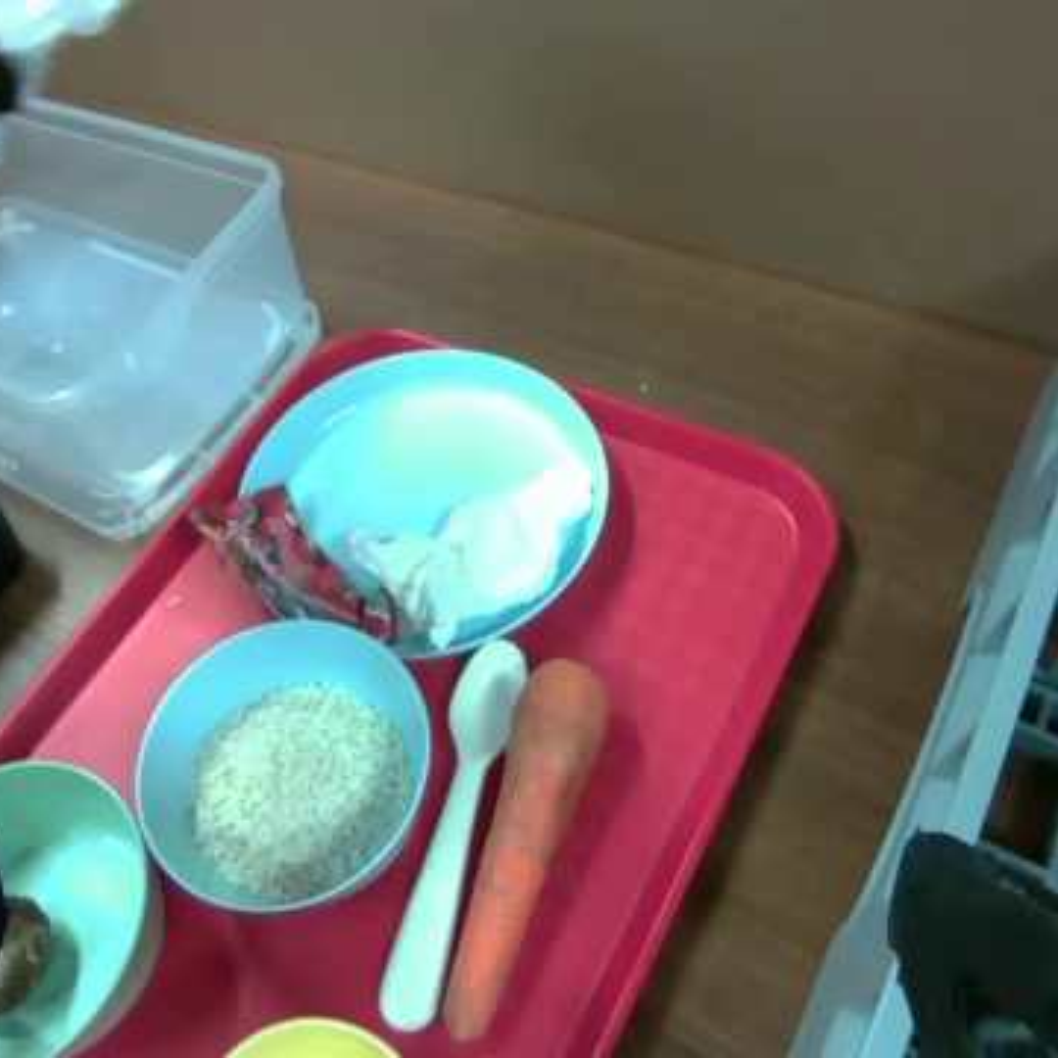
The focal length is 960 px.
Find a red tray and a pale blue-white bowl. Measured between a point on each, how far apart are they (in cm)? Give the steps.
Red tray: pixel (680, 612), depth ≈ 43.1 cm
Pale blue-white bowl: pixel (289, 650), depth ≈ 40.9 cm
Gap across the image ≈ 17.4 cm
Depth gap = 43.1 − 40.9 = 2.2 cm
Total distance = √(gap across the image² + depth gap²) = √(17.4² + 2.2²) = 17.5 cm
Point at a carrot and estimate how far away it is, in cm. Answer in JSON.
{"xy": [556, 736], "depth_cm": 37.0}
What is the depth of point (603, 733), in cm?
40.5
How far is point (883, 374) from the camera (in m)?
0.491
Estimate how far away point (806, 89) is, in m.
0.446
